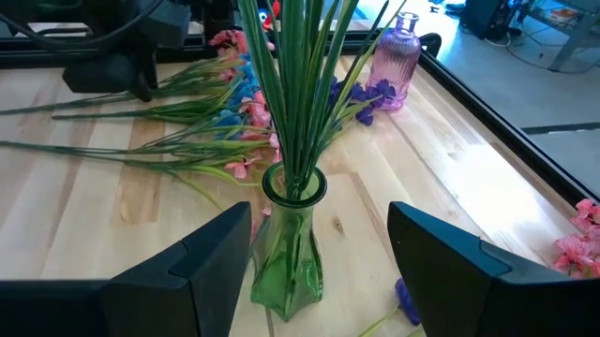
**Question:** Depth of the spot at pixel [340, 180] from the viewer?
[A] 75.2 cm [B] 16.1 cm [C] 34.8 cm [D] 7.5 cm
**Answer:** C

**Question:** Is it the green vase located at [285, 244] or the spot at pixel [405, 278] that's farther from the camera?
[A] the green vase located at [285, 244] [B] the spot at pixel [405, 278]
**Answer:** A

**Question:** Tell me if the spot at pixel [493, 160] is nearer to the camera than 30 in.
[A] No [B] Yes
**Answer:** B

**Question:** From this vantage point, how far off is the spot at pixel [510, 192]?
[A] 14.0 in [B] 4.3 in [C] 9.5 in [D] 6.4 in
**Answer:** A

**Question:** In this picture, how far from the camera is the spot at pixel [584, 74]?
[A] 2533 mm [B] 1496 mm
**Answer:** A

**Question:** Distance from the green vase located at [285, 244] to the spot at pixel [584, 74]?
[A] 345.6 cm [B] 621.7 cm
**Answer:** A

